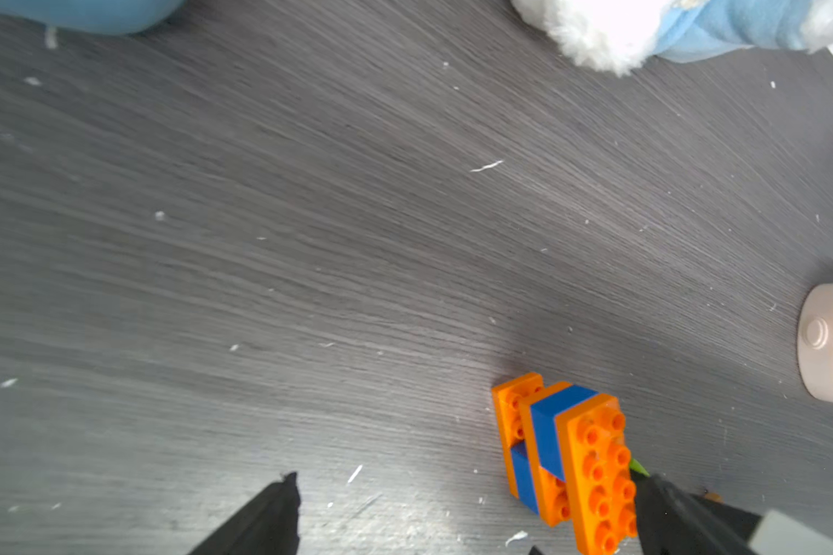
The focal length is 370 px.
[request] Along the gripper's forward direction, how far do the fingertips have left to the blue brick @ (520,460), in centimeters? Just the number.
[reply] 8.2
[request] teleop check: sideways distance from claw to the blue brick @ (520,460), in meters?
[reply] 0.034 right
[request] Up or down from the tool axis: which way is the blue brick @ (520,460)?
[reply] down
